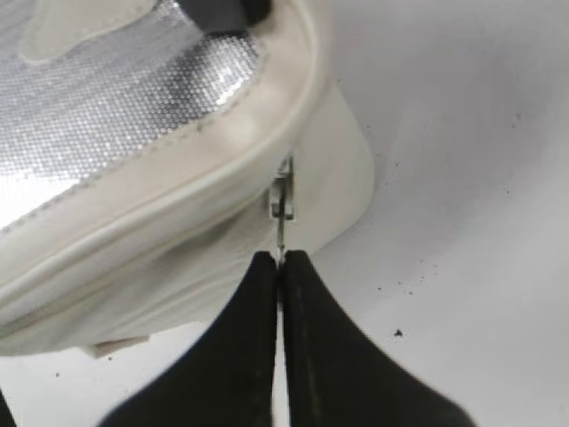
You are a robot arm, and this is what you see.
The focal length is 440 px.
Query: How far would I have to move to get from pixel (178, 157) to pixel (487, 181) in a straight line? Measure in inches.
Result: Roughly 5.7in.
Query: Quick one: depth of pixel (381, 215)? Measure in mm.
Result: That's 196mm.
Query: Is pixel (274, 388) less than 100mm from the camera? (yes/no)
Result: No.
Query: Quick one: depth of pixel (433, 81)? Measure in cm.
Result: It's about 20.2cm away.
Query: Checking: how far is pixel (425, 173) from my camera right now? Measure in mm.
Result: It's about 195mm away.
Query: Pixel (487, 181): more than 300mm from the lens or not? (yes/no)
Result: No.
